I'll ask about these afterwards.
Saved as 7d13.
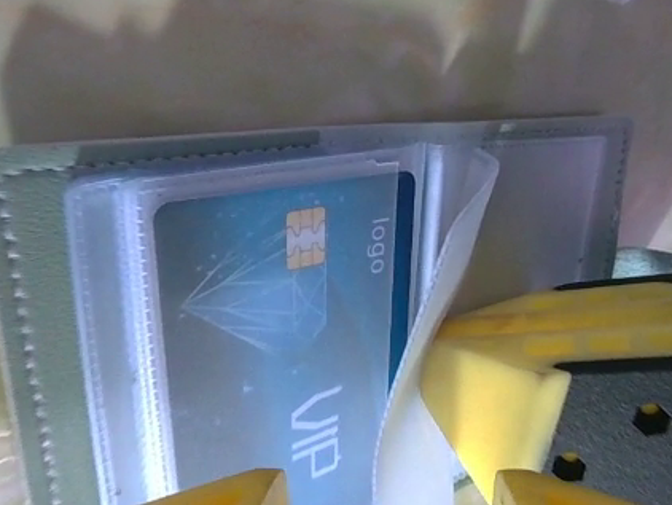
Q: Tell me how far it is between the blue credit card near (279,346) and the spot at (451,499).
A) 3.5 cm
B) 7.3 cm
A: B
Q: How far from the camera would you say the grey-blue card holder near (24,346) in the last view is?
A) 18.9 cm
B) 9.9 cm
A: B
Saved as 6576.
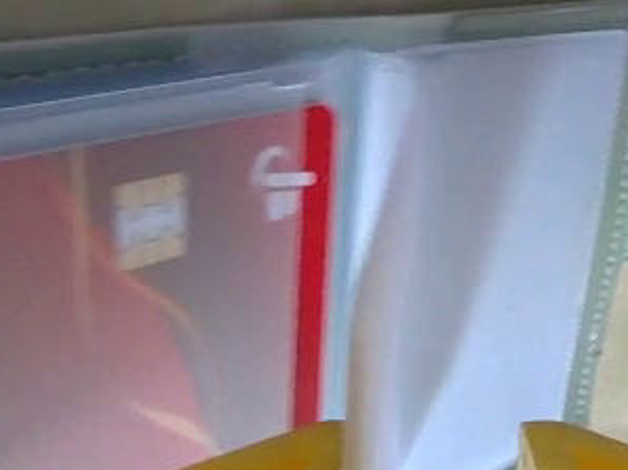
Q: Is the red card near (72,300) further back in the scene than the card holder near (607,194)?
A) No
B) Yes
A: A
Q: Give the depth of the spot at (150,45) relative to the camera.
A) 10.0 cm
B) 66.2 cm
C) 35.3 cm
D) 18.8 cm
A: A
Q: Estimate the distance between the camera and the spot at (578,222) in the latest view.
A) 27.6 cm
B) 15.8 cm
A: B
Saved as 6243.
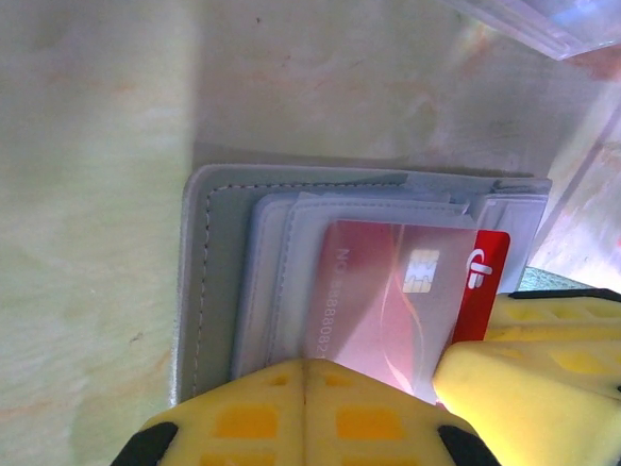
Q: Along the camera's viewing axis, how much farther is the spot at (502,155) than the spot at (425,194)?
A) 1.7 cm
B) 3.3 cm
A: B
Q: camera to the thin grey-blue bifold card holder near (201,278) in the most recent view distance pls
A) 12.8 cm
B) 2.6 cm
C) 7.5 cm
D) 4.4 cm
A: C
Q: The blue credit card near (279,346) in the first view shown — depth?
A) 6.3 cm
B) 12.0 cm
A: B
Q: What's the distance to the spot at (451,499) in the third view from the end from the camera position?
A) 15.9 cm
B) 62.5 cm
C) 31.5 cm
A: A
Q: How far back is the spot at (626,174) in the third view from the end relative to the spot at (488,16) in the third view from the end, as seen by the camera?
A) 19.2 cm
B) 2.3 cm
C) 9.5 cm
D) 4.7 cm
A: D
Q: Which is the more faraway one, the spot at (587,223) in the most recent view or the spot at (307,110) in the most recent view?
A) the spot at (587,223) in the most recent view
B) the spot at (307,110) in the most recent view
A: A
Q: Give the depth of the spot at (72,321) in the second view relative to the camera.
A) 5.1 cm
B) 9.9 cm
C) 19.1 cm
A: B
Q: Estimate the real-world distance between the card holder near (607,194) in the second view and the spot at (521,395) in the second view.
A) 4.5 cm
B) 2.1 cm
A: A
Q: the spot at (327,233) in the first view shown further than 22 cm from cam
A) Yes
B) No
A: B
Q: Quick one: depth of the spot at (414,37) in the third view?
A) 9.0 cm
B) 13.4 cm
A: A
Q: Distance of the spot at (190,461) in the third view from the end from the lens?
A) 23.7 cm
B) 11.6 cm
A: B
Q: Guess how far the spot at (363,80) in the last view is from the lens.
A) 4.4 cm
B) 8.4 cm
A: B
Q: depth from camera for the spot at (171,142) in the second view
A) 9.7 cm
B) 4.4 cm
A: A
